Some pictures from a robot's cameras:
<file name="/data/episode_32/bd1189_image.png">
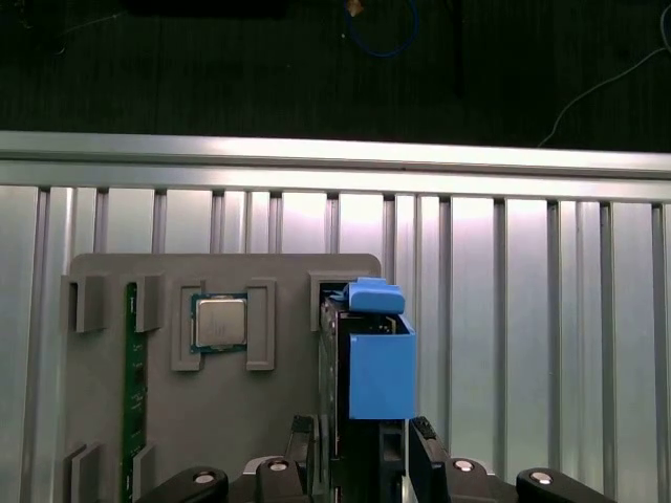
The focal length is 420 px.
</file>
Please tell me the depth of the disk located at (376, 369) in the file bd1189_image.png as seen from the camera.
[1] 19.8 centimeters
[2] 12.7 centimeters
2
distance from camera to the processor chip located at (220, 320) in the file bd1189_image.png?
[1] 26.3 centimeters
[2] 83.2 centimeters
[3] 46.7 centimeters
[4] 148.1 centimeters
1
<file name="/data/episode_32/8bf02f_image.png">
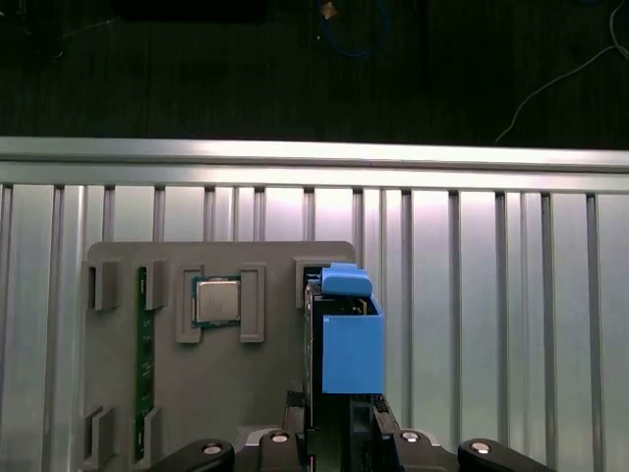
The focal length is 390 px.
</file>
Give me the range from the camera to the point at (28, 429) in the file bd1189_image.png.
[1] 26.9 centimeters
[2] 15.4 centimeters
1
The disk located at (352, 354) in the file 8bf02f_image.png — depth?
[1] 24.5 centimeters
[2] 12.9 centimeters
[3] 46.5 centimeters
2
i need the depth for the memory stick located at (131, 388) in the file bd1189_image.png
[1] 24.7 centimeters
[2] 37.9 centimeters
1
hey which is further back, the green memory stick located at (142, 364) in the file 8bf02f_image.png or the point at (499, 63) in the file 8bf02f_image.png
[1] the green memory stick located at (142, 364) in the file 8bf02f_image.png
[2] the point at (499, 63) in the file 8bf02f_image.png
2
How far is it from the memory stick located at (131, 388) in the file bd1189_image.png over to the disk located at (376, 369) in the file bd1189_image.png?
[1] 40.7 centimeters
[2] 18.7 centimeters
2
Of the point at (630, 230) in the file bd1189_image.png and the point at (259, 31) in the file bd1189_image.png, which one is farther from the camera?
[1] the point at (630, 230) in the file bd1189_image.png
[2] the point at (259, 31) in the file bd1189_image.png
2
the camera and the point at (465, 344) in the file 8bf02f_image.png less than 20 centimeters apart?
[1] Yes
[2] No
2
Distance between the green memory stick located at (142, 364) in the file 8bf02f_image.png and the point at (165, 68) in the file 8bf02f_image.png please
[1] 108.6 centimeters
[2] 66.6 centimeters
1
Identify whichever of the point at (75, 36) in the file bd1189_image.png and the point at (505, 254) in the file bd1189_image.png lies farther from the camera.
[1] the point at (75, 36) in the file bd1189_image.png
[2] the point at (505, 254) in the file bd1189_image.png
1
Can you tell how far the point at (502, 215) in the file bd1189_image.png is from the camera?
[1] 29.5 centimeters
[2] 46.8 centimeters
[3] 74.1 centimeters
1
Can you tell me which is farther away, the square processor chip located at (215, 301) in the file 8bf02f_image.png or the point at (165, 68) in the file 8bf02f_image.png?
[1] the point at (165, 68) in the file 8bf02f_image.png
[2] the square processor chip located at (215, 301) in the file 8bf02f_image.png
1
